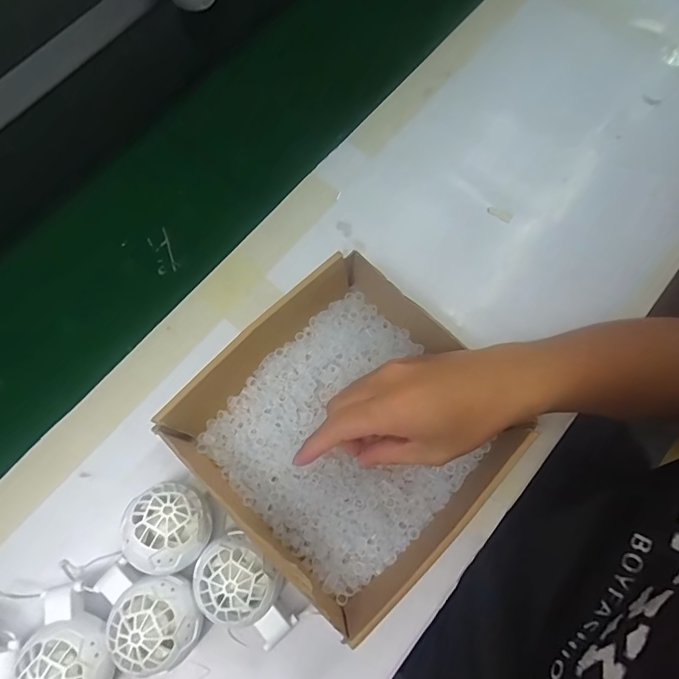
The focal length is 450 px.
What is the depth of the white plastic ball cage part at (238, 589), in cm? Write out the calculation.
Opposite edges: (204, 549), (280, 639)
Physical size ≈ 8.5 cm
Apparent size = √((280 − 204)² + (639 − 549)²) = 118 px
Distance from the camera = focal length × physical size ÷ apparent size = 450 × 8.5 ÷ 118 = 32.4 cm
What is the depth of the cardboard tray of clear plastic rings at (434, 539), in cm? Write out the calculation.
Opposite edges: (249, 324), (453, 543)
Physical size ≈ 24.0 cm
Apparent size = √((453 − 249)² + (543 − 324)²) = 299 px
Distance from the camera = focal length × physical size ÷ apparent size = 450 × 24.0 ÷ 299 = 36.1 cm
